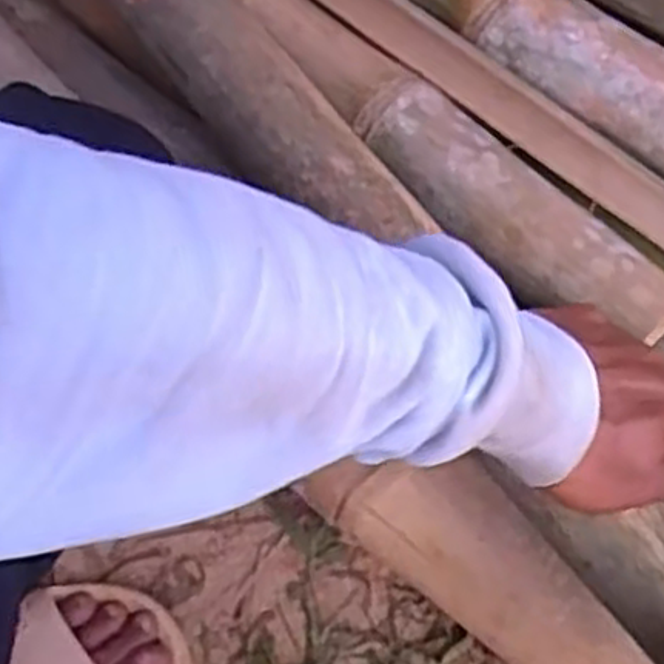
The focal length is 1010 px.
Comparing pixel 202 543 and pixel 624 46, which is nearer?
pixel 624 46

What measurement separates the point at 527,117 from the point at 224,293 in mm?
303

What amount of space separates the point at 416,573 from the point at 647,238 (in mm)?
229

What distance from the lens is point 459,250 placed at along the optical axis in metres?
0.42

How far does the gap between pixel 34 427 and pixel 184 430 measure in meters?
0.05

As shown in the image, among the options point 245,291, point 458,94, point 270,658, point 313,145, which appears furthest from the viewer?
point 270,658

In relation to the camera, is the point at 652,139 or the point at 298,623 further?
the point at 298,623

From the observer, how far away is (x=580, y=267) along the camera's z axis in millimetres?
531

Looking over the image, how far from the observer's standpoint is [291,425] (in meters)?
0.38

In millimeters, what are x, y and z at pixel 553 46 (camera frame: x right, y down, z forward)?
(126, -162, 557)

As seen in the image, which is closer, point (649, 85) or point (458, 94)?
point (649, 85)

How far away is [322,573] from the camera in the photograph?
67.2 centimetres

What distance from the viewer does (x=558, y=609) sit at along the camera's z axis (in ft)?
1.82

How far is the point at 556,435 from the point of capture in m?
0.43

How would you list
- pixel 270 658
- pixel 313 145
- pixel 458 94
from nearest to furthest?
pixel 313 145
pixel 458 94
pixel 270 658

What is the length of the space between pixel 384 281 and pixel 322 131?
178mm

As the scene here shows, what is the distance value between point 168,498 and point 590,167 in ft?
1.03

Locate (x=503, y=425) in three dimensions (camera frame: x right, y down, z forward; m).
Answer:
(0.068, 0.037, 0.407)

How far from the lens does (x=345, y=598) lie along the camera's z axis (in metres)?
0.67

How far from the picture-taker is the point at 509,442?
16.75 inches

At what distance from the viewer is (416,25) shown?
0.60 metres

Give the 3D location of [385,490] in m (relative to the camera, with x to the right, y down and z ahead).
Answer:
(0.031, 0.088, 0.582)

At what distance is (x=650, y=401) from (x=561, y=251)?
11.6 centimetres
